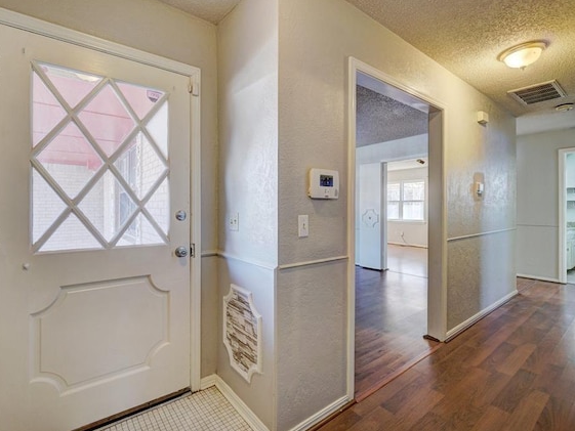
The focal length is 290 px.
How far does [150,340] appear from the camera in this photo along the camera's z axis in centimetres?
173

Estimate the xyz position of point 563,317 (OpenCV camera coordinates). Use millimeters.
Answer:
(2992, 1115, 3377)

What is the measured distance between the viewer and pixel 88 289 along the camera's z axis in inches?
60.3

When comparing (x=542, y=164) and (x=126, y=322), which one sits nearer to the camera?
(x=126, y=322)

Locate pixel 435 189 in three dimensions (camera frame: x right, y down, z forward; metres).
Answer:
(1.33, -0.23, 2.75)

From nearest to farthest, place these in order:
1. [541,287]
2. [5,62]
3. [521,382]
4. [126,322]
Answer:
[5,62]
[126,322]
[521,382]
[541,287]

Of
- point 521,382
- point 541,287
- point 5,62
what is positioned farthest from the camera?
point 541,287

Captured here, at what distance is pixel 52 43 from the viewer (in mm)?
1404

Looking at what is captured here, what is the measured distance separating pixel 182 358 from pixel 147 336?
0.94 ft

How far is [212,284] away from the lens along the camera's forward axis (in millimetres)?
1980

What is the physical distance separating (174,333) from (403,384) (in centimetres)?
159

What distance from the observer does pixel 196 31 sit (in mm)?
1873

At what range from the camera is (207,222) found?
76.7 inches

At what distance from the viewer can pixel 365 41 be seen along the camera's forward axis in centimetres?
191

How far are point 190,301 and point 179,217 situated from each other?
55 cm

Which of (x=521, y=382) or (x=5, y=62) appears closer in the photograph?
(x=5, y=62)

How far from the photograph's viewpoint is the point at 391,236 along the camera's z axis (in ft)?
33.4

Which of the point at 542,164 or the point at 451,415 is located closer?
the point at 451,415

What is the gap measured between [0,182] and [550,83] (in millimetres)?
4456

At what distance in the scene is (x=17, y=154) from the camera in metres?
1.33

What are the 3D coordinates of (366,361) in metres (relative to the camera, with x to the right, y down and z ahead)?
(0.62, 1.16, 2.38)

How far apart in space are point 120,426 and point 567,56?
418 centimetres

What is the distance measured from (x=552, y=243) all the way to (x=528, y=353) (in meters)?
3.26
